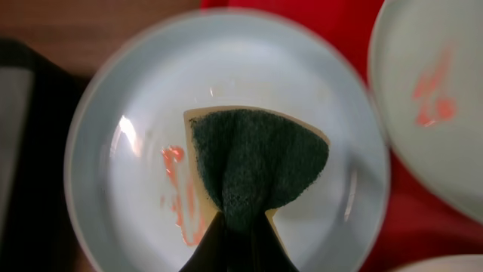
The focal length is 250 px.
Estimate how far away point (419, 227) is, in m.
0.16
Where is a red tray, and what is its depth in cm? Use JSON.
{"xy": [426, 231], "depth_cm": 15.8}
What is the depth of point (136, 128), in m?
0.18
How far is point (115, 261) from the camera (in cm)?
16.2
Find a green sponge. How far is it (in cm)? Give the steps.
Pixel: (262, 155)
Opposite edges: (205, 187), (293, 121)
Apparent size = √((293 - 205)² + (187 - 121)²) = 110 px
Physical size ≈ 4.6 cm
Distance = focal length × physical size / apparent size = 250 × 4.6 / 110 = 10.5 cm
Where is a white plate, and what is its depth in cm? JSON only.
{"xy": [216, 59], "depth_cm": 17.7}
